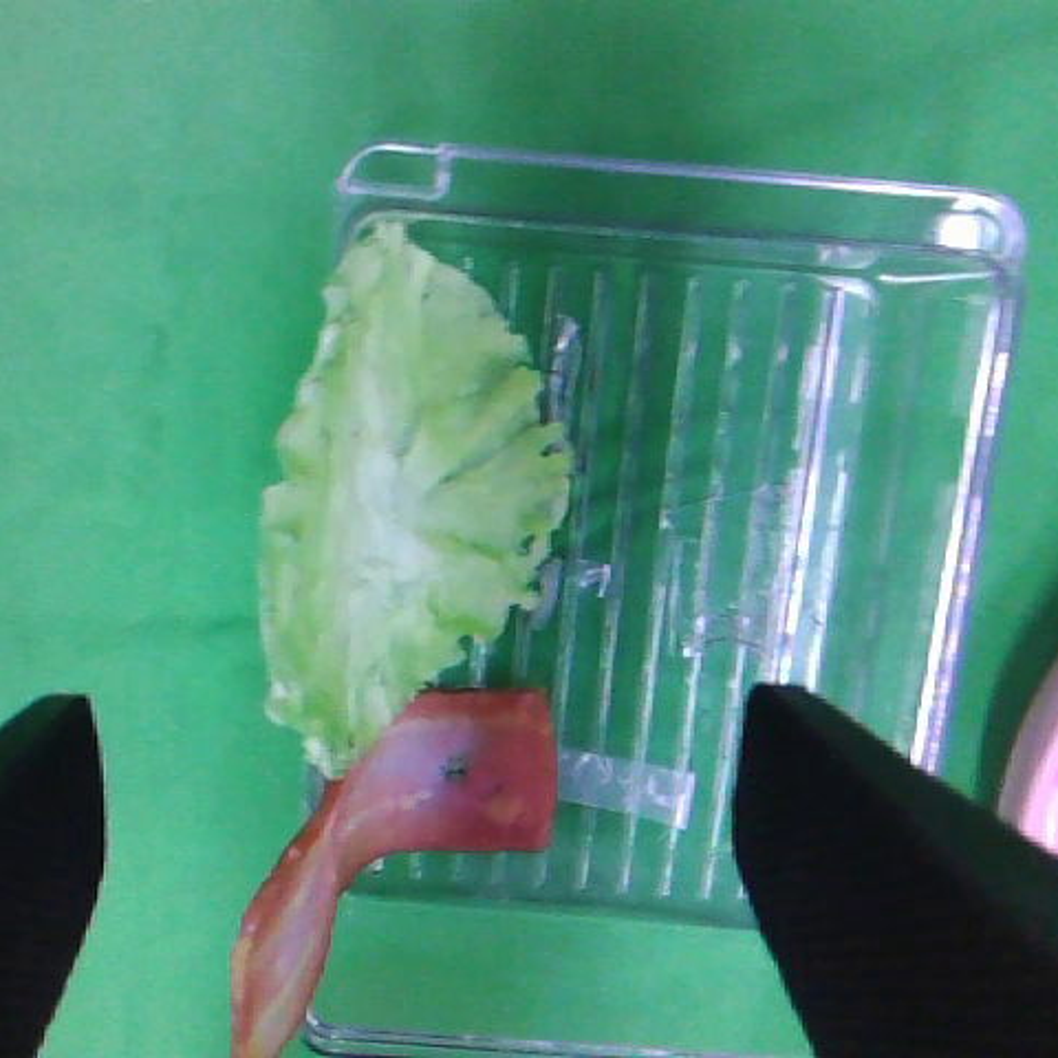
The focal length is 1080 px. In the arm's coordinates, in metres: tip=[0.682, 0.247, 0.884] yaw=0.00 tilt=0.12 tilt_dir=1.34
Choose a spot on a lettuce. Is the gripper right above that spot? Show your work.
Lettuce: pixel (417, 501)
Going straight down, the gripper lands at: (390, 486)
Gap right in the picture ~ 0.006 m
Gap up in the picture ~ -0.006 m
Picture right, in the arm's axes = (cos(yaw), sin(yaw)) = (cos(0.00), sin(0.00)) = (1.000, 0.000)
Picture up, in the arm's axes = (-sin(yaw), cos(yaw)) = (0.000, 1.000)
Move = gap right * picture right + gap up * picture up = 0.006 * (1.000, 0.000) + (-0.006) * (0.000, 1.000) = (0.006, -0.006) m
Target = tip + move = (0.682, 0.247) + (0.006, -0.006) = (0.688, 0.241) m
Length of the move = sqrt(0.006**2 + (-0.006)**2) = 0.008 m
Lined up (within 0.02 m)? 0.008 < 0.02, so yes
